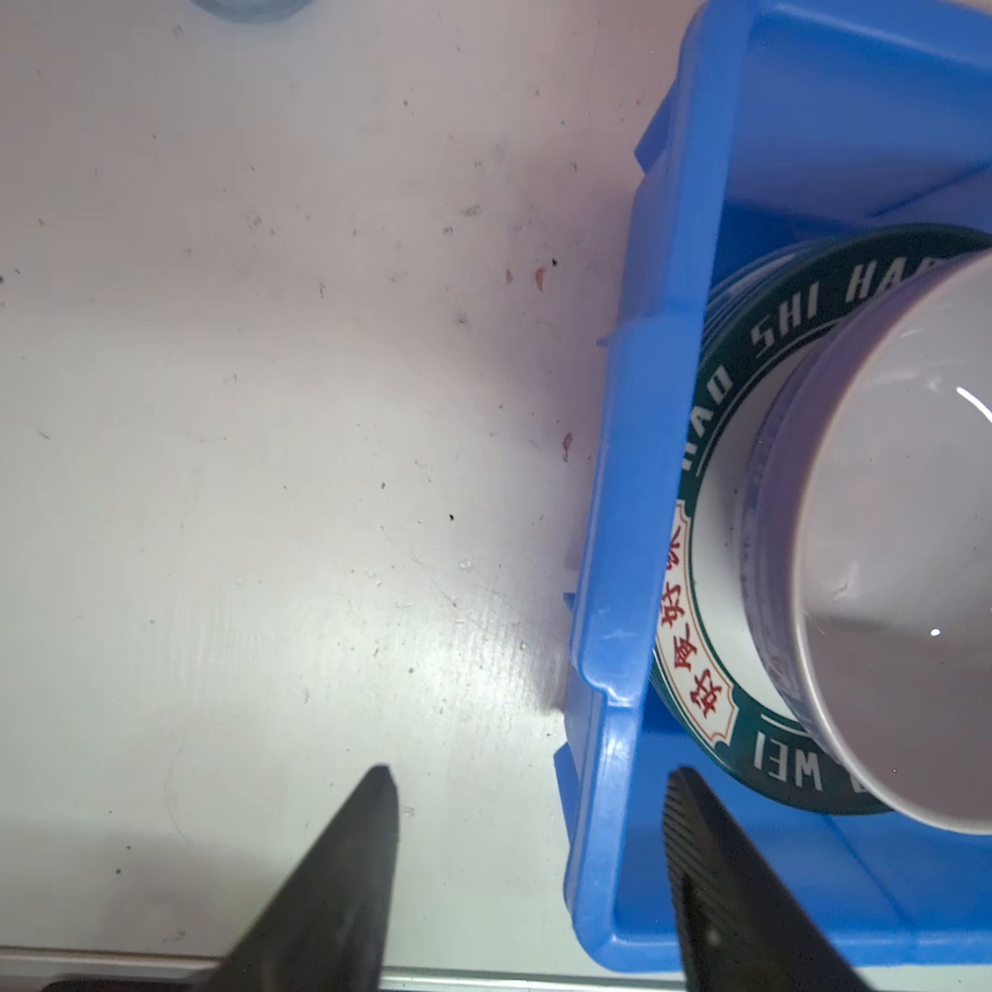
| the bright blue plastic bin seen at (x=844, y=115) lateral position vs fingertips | right: 9.0 cm |
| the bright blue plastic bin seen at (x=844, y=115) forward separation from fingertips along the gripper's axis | 12.1 cm |
